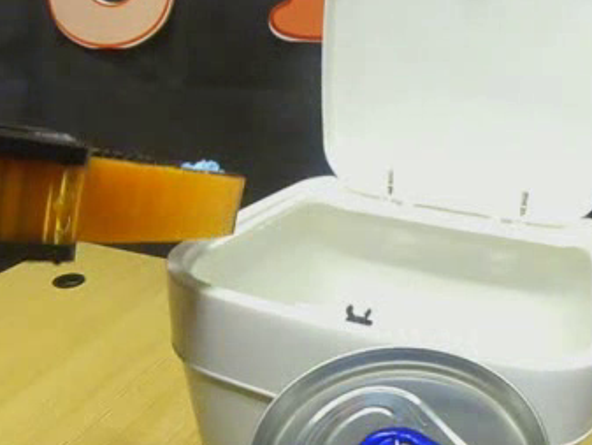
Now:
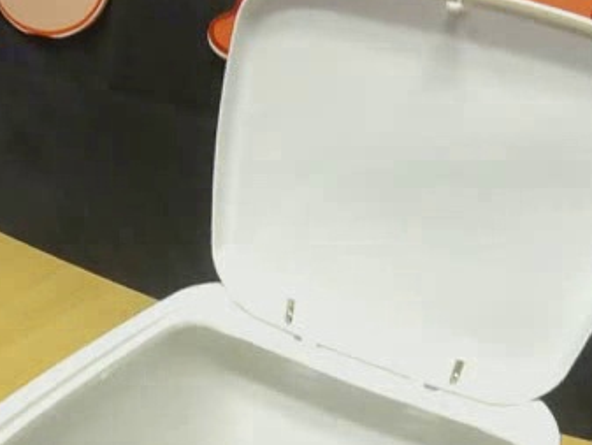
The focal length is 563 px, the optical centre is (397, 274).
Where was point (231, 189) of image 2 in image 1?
[337, 99]
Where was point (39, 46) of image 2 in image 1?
[108, 58]
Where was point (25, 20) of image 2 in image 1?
[90, 37]
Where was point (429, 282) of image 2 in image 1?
[494, 137]
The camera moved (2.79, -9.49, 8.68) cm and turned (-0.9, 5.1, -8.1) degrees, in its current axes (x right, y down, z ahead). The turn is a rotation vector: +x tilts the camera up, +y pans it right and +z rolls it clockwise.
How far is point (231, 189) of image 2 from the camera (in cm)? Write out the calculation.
Same point in image 1: (337, 99)
Lens distortion: too large to triangulate
Estimated depth ≈ 25.8 cm
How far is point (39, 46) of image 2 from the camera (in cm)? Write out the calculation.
Same point in image 1: (108, 58)
Lens distortion: too large to triangulate
Estimated depth ≈ 52.3 cm
